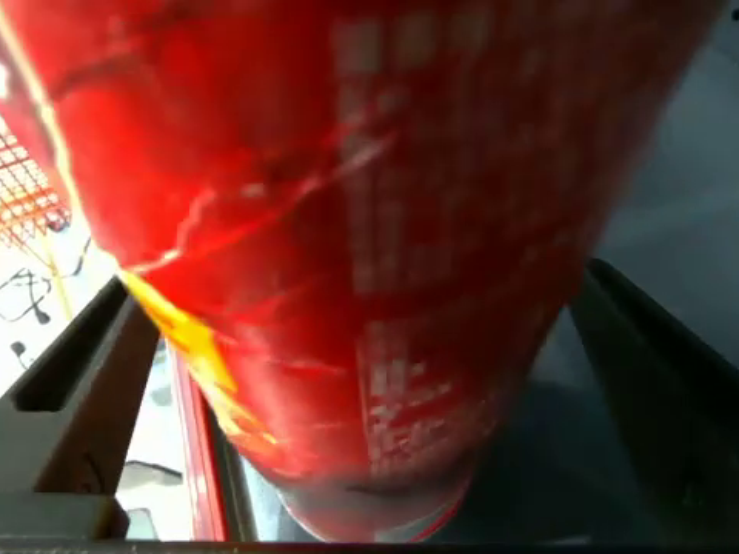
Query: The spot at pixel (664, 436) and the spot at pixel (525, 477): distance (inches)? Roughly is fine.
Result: Around 4 inches.
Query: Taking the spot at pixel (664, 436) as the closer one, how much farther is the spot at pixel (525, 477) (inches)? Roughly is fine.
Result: Around 4 inches.
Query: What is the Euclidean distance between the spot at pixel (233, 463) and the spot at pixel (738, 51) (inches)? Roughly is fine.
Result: Around 12 inches.
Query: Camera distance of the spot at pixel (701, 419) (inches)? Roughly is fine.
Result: Around 3 inches.
